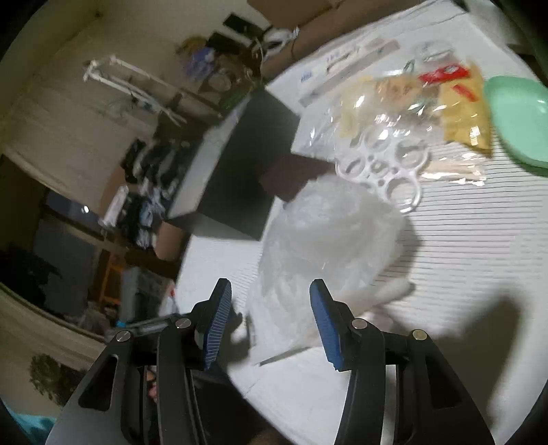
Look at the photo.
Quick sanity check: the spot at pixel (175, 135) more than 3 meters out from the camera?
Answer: no
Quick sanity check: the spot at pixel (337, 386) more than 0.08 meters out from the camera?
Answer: yes
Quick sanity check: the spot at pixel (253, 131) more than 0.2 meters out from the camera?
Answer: yes
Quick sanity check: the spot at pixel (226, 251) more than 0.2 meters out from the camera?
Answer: yes
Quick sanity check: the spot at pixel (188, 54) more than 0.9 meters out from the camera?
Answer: yes
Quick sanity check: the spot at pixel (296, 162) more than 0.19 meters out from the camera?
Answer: yes
